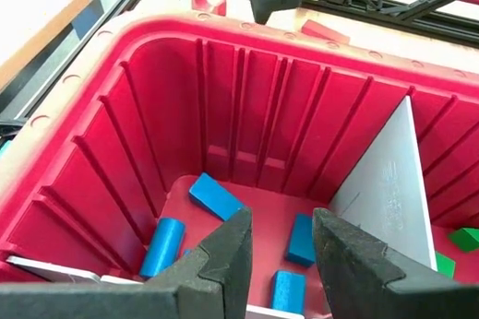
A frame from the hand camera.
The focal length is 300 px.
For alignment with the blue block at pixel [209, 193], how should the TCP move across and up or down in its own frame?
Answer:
left by 2.6 inches, then down by 3.6 inches
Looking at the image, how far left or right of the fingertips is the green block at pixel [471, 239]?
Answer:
right by 9.7 inches
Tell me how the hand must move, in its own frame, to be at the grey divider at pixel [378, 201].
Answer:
right by 3.4 inches, then down by 1.9 inches, then forward by 4.6 inches
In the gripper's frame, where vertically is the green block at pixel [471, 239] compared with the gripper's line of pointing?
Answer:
down by 5.7 inches
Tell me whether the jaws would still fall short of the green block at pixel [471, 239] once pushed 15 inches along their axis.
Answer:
no
